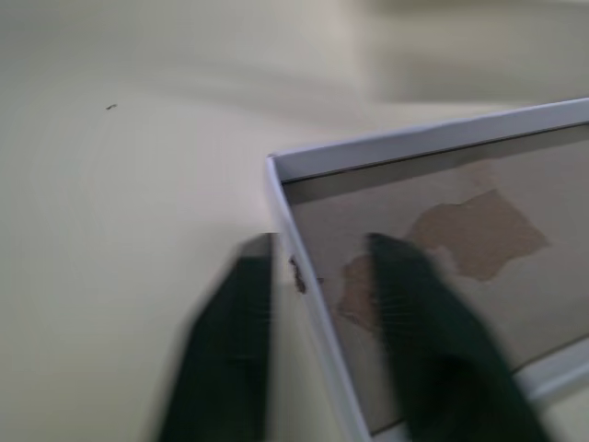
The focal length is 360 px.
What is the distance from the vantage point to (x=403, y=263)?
7.9cm

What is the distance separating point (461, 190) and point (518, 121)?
41mm

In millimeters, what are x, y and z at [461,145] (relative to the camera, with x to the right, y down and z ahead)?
(65, -28, 136)

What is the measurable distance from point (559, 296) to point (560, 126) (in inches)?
3.07

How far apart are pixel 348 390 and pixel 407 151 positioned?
8.4cm

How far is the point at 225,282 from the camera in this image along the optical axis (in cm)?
7.6

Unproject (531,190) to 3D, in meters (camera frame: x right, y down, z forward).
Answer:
(0.091, -0.012, 0.136)

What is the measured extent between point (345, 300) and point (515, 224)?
7.4cm

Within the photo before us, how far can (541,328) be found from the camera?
0.367 ft

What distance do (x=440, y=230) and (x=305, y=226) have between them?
48 millimetres

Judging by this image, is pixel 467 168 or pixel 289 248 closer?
pixel 289 248

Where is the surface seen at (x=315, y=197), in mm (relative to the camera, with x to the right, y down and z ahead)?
(8, -7, 115)

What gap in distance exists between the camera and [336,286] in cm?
10.2

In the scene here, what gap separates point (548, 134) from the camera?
15.0 centimetres

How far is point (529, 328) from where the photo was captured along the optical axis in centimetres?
11.1

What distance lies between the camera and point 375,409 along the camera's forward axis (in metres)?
0.084

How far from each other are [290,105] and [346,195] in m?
0.062

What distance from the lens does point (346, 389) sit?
78 mm

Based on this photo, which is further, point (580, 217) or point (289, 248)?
point (580, 217)

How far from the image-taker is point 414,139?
12.7 cm
